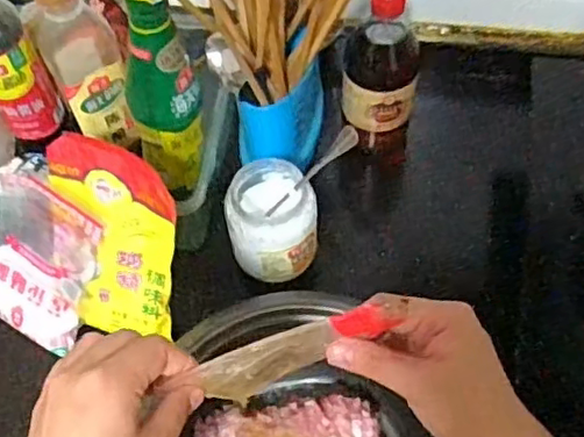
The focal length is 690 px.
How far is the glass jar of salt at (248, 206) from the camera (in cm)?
63.9
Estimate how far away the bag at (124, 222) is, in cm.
60.7
